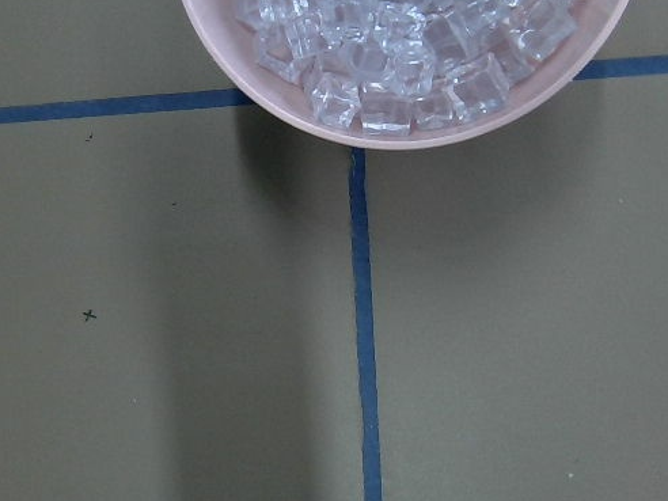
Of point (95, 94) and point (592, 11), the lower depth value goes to point (592, 11).
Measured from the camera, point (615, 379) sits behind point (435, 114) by 2.0 inches.
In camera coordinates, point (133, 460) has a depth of 15.1 inches.
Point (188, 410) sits 14.9 inches from the camera.
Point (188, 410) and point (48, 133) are 7.4 inches apart.
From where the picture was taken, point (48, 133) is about 15.0 inches away.
